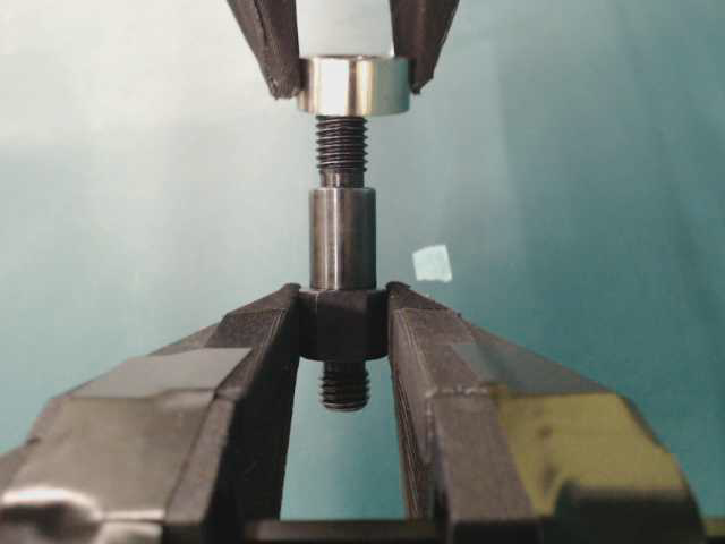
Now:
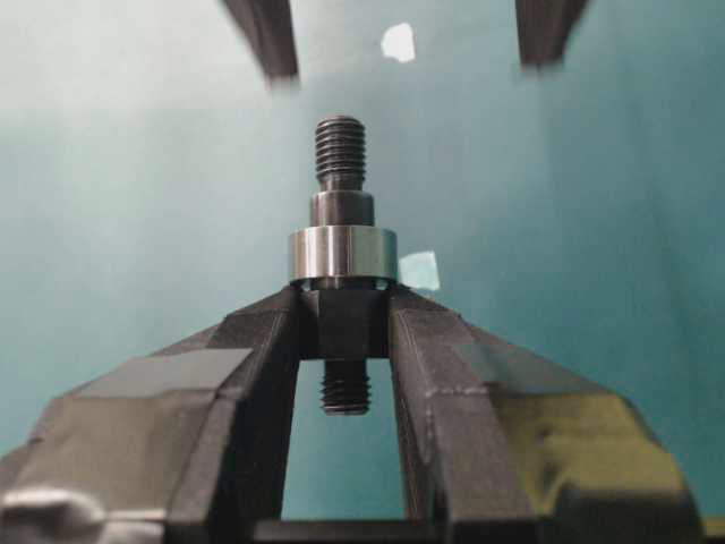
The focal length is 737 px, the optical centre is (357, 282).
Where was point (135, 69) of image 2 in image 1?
[157, 88]
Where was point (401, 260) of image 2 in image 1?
[414, 253]
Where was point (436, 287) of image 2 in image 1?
[449, 278]
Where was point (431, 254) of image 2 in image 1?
[443, 248]
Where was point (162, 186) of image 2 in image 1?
[182, 194]
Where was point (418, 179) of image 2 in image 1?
[428, 182]
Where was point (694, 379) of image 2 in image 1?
[707, 366]
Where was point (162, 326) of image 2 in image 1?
[181, 325]
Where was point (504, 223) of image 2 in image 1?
[513, 221]
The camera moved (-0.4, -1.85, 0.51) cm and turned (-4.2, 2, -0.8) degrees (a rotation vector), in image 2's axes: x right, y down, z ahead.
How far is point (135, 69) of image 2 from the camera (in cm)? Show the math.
In image 1: (157, 88)
Lens distortion: small
Corrected for the turn = (157, 88) rotated by (4.2, -2, 0.8) degrees = (127, 24)
Parallax in y = 24 - 69 = -45 px
Pixels from centre = 24 - 282 = -258 px
Depth = (focal length * move down - pixels from centre * move ahead) / parallax = (737 * (-1.85) - (-258) * 0.51) / (-45) = (-1363.45 - (-131.58)) / (-45) = -1231.87 / (-45) = 27.4 cm
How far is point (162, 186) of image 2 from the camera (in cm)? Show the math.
In image 1: (182, 194)
Lens distortion: small
Corrected for the turn = (182, 194) rotated by (4.2, -2, 0.8) degrees = (154, 135)
Parallax in y = 135 - 186 = -51 px
Pixels from centre = 135 - 282 = -147 px
Depth = (focal length * move down - pixels from centre * move ahead) / parallax = (737 * (-1.85) - (-147) * 0.51) / (-51) = (-1363.45 - (-74.97)) / (-51) = -1288.48 / (-51) = 25.3 cm
